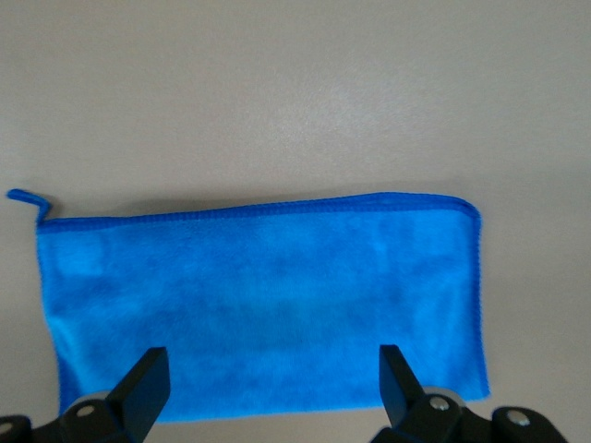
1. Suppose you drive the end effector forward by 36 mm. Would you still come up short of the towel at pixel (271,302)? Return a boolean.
True
